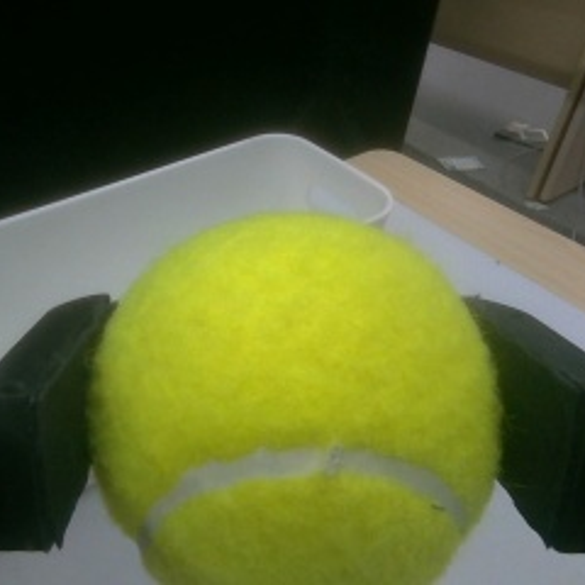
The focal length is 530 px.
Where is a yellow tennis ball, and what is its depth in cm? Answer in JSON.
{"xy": [296, 400], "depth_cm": 6.8}
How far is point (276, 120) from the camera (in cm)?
150.0
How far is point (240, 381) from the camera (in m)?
0.069
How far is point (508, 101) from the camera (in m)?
2.159
